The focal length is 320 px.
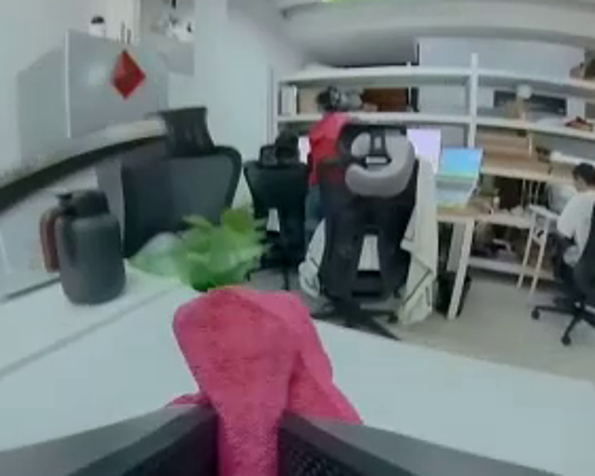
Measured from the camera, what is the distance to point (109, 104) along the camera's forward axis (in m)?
1.061

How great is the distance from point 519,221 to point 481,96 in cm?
172.3

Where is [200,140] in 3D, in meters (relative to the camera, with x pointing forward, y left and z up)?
(1.048, 0.331, 0.341)

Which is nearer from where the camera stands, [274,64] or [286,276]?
[286,276]

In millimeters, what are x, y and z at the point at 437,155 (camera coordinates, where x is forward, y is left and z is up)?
(2373, -1082, 634)

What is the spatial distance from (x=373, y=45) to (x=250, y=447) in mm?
4335

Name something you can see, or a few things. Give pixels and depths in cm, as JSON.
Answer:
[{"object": "red cloth", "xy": [248, 411], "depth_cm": 10.2}]

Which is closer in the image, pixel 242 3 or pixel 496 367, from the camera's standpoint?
pixel 496 367

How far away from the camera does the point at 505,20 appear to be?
2.545 m

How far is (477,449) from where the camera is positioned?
0.301m

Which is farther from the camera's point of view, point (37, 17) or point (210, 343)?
point (37, 17)

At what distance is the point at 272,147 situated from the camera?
2.208 metres

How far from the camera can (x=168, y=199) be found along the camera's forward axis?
110.1cm

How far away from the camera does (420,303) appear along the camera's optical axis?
1.537 meters

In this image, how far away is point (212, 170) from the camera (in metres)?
1.051

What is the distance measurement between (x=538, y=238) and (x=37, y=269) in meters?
3.092

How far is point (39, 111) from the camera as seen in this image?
1010 millimetres

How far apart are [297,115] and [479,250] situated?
2.188 m
